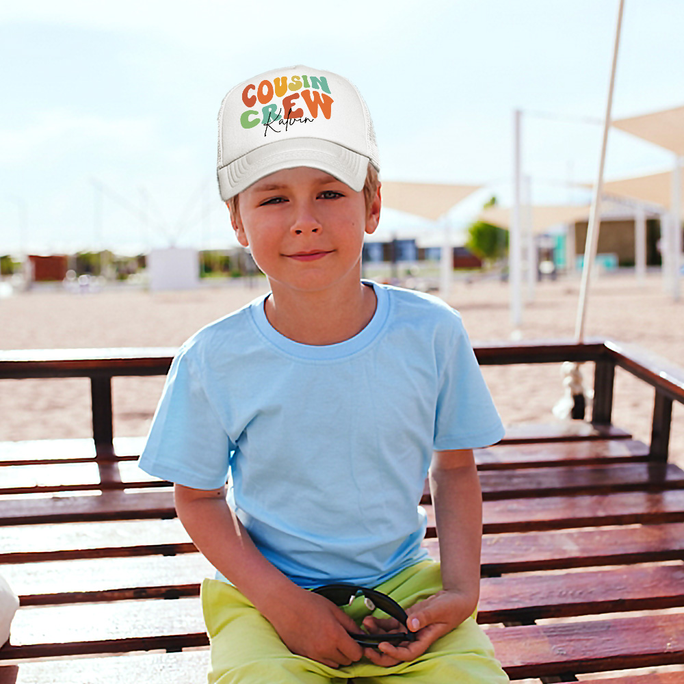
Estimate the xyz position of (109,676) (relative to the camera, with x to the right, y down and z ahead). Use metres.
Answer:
(-0.44, 0.64, 1.39)

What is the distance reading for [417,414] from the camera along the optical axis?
119cm

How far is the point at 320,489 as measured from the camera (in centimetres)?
116

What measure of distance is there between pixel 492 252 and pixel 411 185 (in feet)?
127

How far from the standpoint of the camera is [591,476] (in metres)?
2.33

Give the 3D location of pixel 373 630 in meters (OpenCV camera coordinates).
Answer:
(0.05, 0.44, 1.11)

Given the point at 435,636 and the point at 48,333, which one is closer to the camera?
the point at 435,636

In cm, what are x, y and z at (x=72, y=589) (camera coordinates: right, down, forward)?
(-62, 57, 167)

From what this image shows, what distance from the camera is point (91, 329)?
40.3 ft

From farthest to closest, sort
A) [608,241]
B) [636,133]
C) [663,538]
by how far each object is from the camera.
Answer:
[608,241] > [636,133] > [663,538]

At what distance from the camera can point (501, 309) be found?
1580 cm

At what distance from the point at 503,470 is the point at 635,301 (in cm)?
1556

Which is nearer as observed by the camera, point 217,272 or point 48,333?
point 48,333

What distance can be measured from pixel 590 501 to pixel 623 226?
47367 millimetres

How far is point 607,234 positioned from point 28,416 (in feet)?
151

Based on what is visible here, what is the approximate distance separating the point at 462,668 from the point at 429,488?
1.15m

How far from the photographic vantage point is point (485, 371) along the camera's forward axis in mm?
7148

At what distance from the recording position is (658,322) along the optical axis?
37.4 ft

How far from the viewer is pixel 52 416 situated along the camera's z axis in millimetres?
5422

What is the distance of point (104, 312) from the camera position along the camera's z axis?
16.6 metres

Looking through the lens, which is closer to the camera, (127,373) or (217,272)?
(127,373)

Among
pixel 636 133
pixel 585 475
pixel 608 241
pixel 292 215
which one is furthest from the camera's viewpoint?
pixel 608 241

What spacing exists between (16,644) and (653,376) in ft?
6.14
